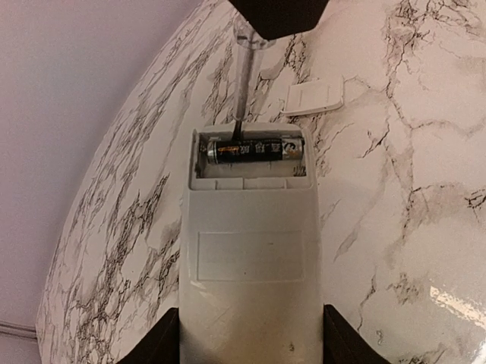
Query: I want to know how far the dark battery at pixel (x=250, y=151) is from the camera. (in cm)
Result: 10.9 cm
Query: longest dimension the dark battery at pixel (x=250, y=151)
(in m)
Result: 0.041 m
